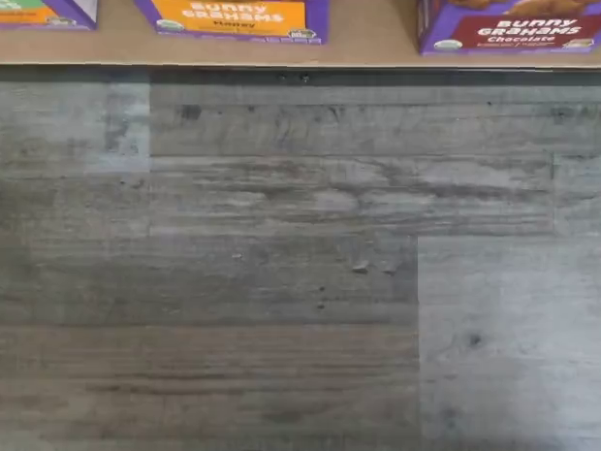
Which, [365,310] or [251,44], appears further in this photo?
[365,310]

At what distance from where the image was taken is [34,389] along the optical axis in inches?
21.13

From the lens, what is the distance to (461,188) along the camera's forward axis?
53.7 centimetres

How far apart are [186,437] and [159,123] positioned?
0.288m

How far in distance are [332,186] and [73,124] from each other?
246 mm

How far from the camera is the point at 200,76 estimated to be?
548mm

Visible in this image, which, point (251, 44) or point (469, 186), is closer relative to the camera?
point (251, 44)

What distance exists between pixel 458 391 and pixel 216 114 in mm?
336

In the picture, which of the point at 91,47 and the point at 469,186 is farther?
the point at 469,186

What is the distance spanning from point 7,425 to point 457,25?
1.671 feet

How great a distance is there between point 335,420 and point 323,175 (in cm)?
22.5

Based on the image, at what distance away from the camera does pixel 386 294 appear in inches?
21.02

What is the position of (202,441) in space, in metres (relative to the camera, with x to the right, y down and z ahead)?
(-0.089, 0.196, 0.532)

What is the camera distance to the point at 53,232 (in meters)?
0.543

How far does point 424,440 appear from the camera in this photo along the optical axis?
52.7 centimetres

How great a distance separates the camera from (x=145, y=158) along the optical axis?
0.545m

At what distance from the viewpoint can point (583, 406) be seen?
1.724 feet

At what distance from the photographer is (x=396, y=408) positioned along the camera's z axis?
52.9 cm

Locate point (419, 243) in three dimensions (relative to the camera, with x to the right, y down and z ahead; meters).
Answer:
(0.109, 0.017, 0.536)

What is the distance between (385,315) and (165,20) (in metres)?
0.309

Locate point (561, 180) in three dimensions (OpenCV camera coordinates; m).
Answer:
(0.239, -0.041, 0.536)
